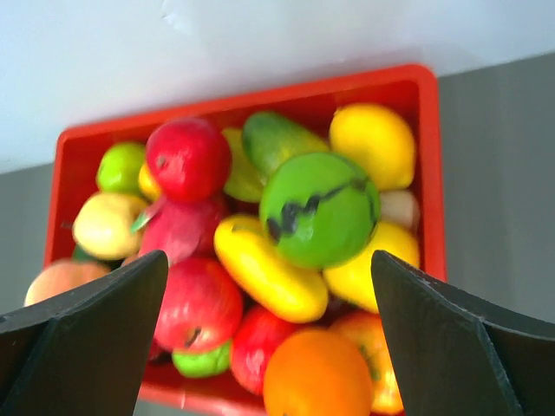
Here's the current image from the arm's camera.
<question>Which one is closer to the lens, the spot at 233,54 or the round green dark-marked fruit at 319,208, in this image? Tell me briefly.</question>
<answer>The round green dark-marked fruit at 319,208 is closer.</answer>
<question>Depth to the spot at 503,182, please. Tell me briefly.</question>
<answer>The depth is 29.7 centimeters.</answer>
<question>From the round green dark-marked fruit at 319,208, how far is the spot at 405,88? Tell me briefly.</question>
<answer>Looks like 14.3 centimeters.</answer>
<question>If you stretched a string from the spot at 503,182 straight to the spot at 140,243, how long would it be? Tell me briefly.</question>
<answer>My estimate is 35.7 centimeters.</answer>
